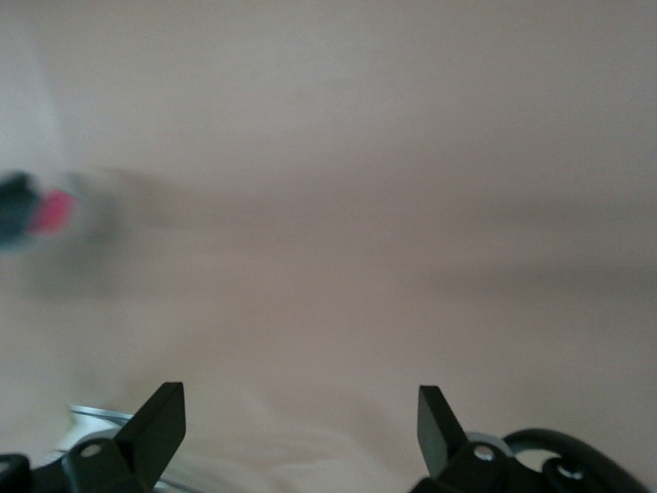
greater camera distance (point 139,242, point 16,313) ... Point 16,313.
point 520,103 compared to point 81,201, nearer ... Point 520,103.
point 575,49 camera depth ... 45.6 cm.
